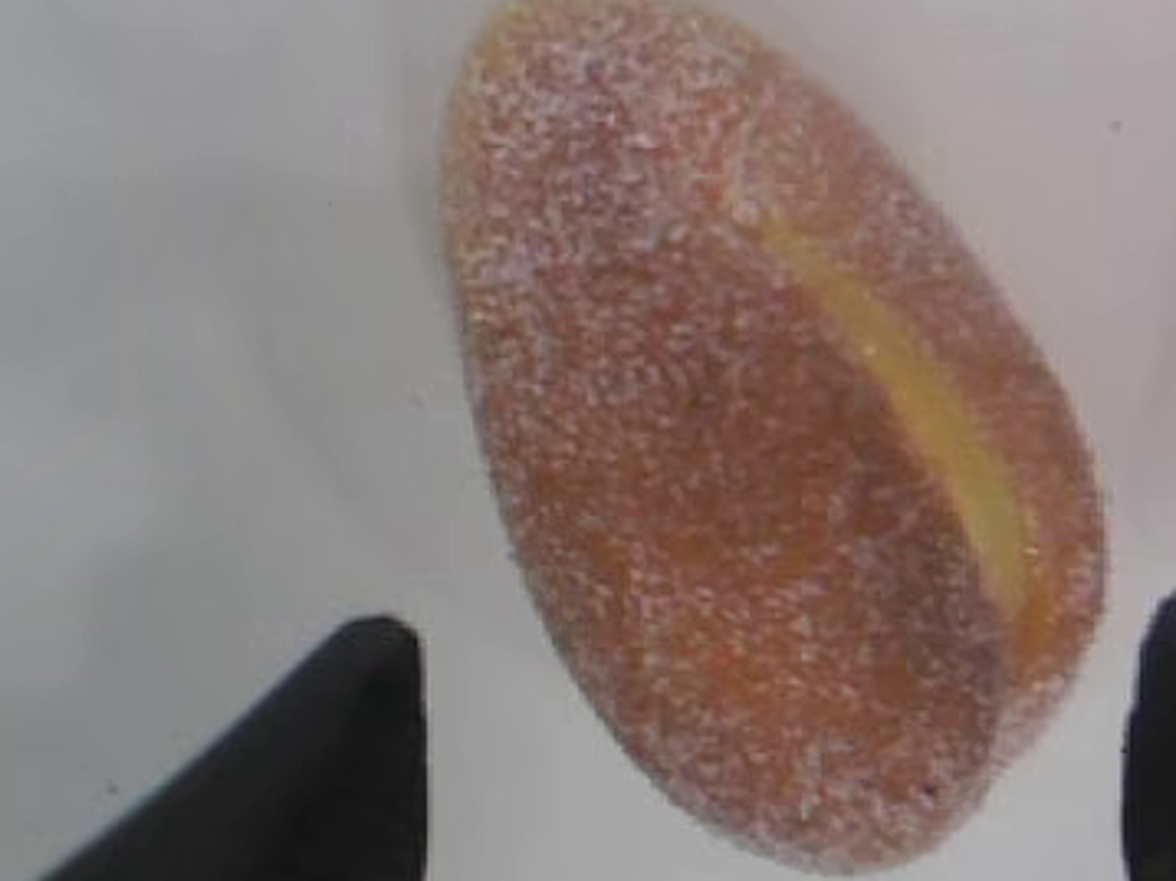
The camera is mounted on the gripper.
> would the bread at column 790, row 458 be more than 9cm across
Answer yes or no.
no
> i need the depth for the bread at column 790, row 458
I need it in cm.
It's 15.5cm away.
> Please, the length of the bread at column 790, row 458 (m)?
It comes to about 0.097m.
